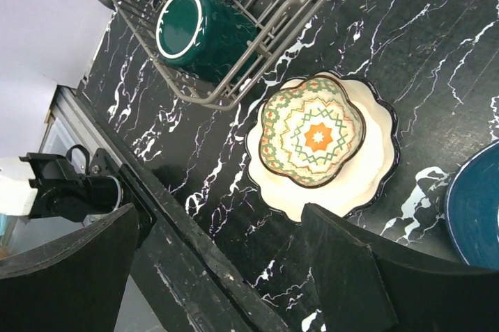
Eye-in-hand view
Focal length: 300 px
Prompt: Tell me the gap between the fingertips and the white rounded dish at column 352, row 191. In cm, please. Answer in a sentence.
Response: The gap is 14.7 cm.

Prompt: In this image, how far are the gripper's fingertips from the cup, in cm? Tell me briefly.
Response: Something like 20.9 cm.

